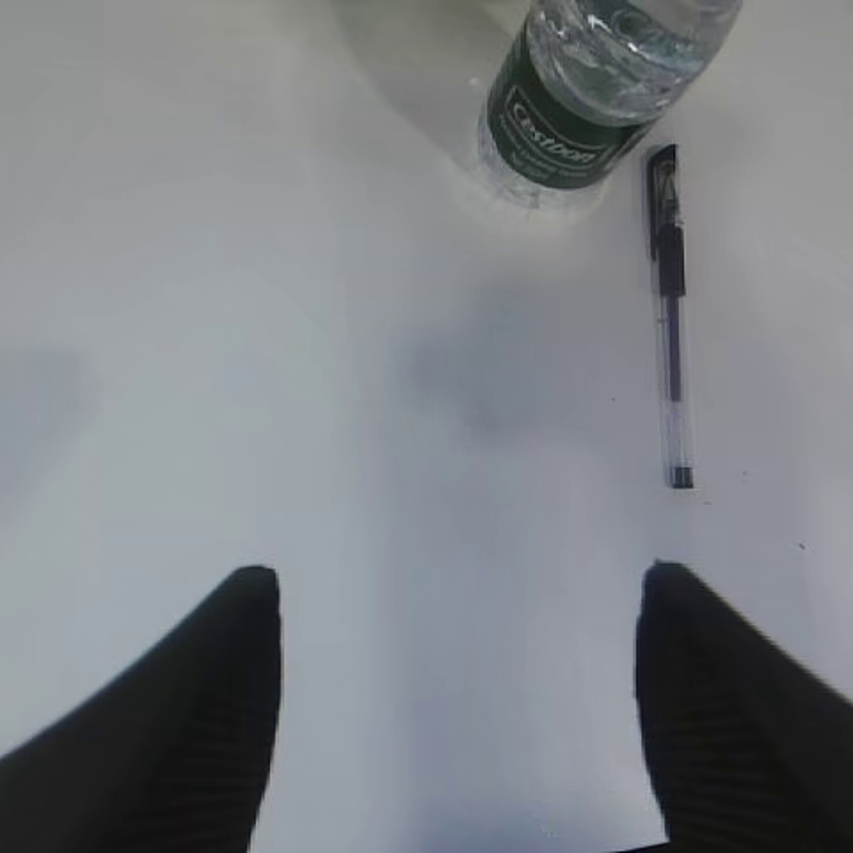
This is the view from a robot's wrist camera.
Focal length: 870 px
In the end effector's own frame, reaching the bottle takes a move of 44 mm to the right, 69 mm up and 199 mm forward.
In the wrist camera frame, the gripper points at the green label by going up.
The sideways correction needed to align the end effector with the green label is 40 mm to the right.
